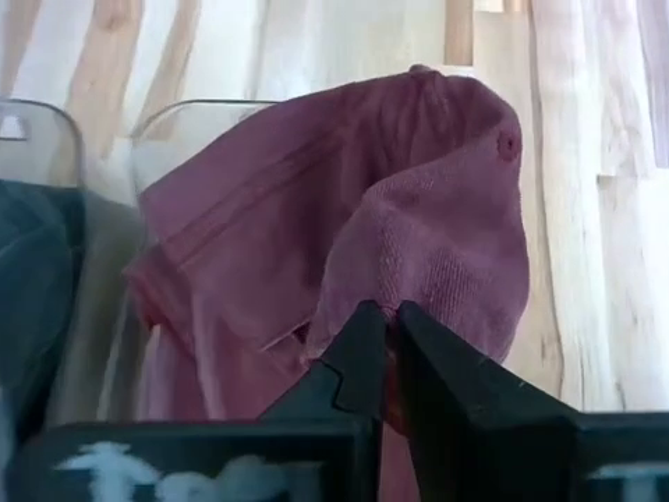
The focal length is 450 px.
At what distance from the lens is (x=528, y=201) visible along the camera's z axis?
0.313 metres

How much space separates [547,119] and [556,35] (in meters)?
0.076

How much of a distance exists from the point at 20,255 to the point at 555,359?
0.295 meters

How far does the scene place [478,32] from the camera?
352 millimetres

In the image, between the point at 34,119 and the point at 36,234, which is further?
the point at 34,119

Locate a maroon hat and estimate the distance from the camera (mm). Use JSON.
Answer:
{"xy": [370, 209], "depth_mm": 136}

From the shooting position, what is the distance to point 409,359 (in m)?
0.089

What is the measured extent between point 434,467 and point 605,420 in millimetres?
46

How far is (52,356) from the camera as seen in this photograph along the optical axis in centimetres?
21.1

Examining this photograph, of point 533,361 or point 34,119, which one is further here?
point 34,119

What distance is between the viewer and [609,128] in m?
0.325

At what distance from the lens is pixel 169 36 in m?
0.363

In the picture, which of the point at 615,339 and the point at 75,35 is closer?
the point at 615,339

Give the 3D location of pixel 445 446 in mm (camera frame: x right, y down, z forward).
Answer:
(17, 30, 69)

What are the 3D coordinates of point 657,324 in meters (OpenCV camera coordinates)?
(0.211, 0.048, 0.286)

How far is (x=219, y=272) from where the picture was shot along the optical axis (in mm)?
202

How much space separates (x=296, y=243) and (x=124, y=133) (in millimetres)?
212

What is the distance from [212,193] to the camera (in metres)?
0.203
